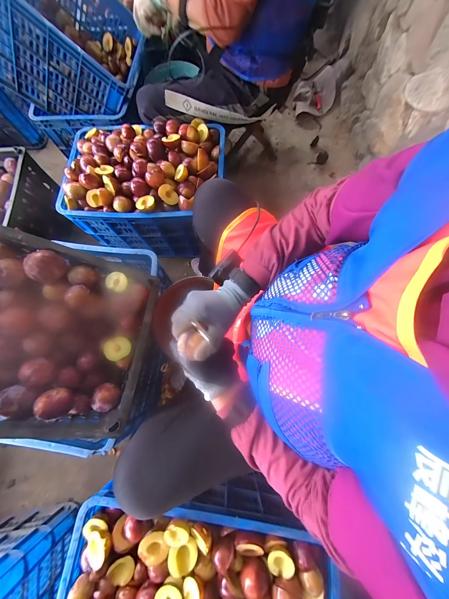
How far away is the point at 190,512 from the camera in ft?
1.435

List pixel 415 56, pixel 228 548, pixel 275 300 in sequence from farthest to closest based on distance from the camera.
pixel 415 56 > pixel 228 548 > pixel 275 300

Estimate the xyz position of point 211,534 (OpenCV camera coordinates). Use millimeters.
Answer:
(-26, 478, 426)

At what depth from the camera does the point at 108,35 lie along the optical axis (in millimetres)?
811

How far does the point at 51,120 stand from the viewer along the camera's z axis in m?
0.781

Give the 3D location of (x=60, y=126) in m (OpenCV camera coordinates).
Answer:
(-0.627, -0.661, 0.804)

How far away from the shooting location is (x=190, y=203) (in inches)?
25.12

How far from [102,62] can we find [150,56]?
32.8cm

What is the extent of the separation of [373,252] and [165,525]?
59.7cm

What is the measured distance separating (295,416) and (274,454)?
0.104m

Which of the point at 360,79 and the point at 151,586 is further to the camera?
the point at 360,79

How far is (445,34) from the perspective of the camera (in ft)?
1.867

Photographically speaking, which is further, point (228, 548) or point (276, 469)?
point (228, 548)

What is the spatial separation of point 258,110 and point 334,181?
0.516 m

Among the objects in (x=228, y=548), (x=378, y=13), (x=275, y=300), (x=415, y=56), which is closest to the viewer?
(x=275, y=300)

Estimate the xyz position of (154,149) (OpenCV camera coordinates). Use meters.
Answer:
(-0.222, -0.476, 0.664)

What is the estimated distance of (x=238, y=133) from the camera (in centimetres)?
116.0

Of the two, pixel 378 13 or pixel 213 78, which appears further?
pixel 378 13

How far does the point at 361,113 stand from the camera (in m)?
1.017

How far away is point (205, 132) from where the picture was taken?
27.68 inches

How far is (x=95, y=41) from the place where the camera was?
0.814 metres

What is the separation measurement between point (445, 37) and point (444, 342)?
97.9 cm

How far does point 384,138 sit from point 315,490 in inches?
43.89
